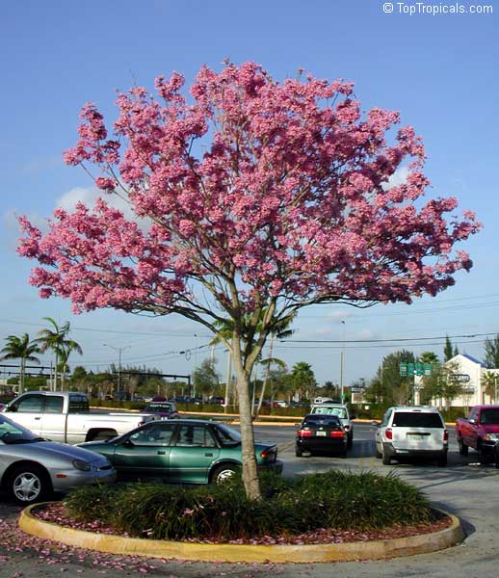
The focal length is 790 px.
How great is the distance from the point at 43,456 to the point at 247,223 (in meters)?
5.11

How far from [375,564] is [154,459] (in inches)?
266

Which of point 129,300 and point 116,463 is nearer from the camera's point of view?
point 129,300

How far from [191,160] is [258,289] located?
2113 millimetres

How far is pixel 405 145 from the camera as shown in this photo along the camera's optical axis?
39.7 ft

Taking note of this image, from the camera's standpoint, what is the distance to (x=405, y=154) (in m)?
12.1

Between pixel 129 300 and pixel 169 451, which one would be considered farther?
pixel 169 451

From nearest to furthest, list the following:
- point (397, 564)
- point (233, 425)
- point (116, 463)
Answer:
1. point (397, 564)
2. point (116, 463)
3. point (233, 425)

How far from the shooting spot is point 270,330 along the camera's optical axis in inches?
466

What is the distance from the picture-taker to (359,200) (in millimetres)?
11422

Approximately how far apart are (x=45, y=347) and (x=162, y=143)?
2064 inches

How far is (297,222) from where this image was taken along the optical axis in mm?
11477

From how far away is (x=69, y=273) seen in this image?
11.7 metres

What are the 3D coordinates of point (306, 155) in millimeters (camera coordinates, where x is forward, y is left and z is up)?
(11414, -831, 1933)

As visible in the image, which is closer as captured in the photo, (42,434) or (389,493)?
(389,493)

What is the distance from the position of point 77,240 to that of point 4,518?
162 inches

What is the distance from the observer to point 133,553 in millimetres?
9117

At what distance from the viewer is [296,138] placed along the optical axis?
1108 cm

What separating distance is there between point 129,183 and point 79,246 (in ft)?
3.94

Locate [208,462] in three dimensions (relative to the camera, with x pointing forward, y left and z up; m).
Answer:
(14.83, 0.77, -3.27)

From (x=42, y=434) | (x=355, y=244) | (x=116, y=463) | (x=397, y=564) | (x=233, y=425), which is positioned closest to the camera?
(x=397, y=564)

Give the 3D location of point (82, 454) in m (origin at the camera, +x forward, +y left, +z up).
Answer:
(12.99, 2.76, -2.72)

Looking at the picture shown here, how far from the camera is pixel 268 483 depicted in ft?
39.0
